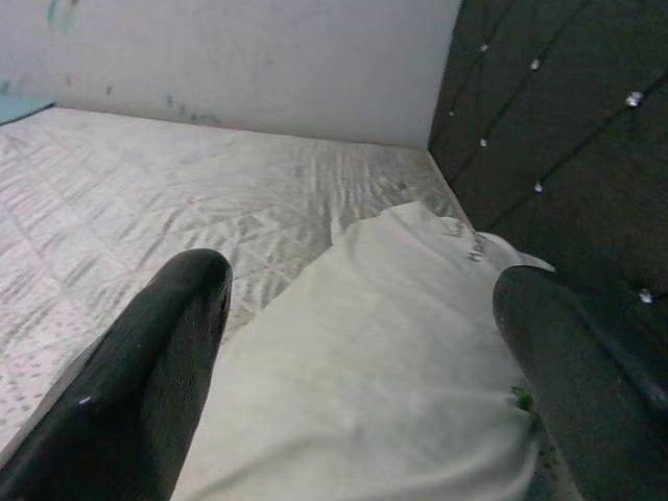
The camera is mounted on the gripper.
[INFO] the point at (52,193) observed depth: 32.7 inches.
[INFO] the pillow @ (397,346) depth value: 15.1 inches.
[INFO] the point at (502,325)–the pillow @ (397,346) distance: 11.4 inches.
